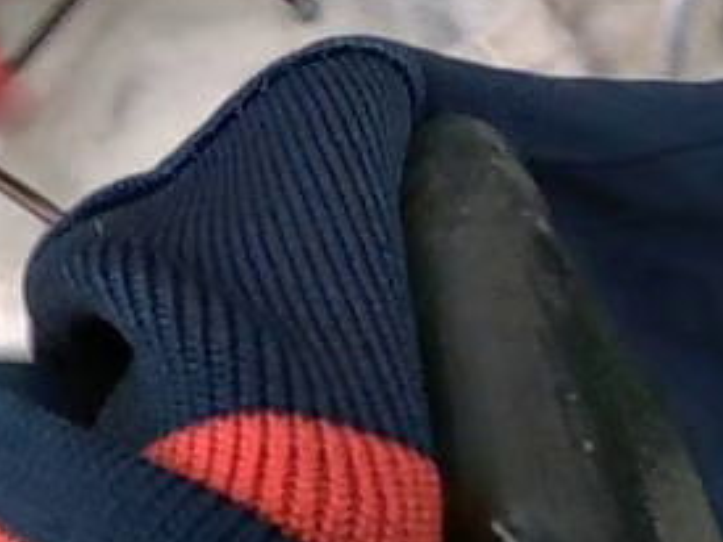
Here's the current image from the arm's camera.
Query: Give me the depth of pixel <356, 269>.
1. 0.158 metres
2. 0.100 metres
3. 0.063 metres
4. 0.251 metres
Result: 3.
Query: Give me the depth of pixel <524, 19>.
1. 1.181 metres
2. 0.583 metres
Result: 1.
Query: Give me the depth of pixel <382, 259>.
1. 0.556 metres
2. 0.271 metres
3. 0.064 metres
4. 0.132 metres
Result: 3.
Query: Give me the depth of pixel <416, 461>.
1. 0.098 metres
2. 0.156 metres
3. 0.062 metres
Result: 3.
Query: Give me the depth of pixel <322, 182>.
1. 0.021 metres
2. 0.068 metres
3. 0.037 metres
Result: 2.
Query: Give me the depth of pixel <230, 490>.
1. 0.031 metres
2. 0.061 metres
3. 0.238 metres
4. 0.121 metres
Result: 2.
